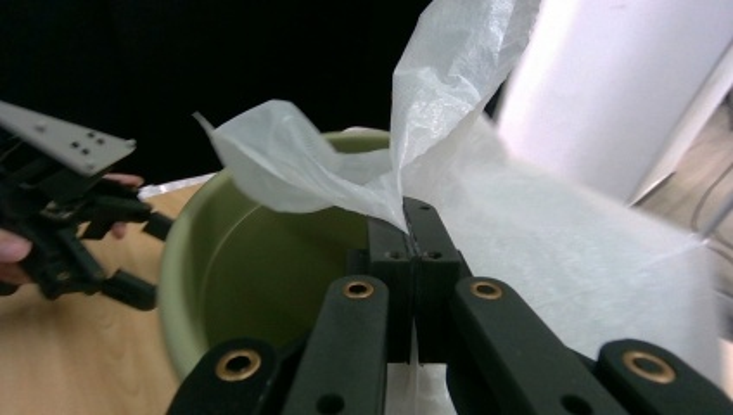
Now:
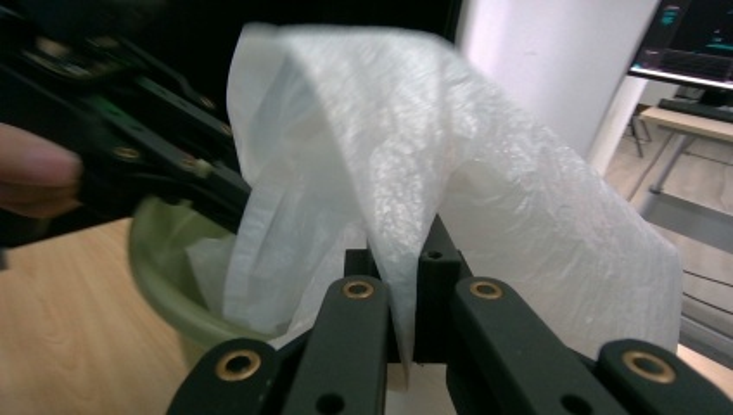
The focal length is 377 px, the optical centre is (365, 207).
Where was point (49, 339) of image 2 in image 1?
[99, 323]
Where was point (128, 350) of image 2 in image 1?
hidden
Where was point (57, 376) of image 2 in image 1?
[106, 365]
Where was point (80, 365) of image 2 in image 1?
[127, 356]
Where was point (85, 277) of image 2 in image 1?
[134, 255]
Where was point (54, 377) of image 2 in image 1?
[103, 367]
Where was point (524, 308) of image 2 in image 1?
on the gripper
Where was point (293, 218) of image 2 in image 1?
hidden
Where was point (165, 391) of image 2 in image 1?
hidden
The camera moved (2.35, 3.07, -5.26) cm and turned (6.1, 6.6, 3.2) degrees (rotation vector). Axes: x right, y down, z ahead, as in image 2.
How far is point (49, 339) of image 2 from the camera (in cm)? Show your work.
Same point in image 1: (99, 323)
Lens distortion: small
With the camera's turn undone = (99, 323) rotated by (-6.1, -6.6, -3.2) degrees = (23, 401)
Parallax in y = 401 - 339 = 62 px
Pixels from centre = 401 - 207 = 194 px
Depth = (focal length * move down - pixels from centre * move ahead) / parallax = (377 * 3.07 - 194 * (-5.26)) / 62 = (1157.39 - (-1020.44)) / 62 = 2177.83 / 62 = 35.1 cm
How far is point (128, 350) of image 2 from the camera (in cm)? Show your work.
Same point in image 1: hidden, so can't triangulate
Estimated depth: about 34.6 cm
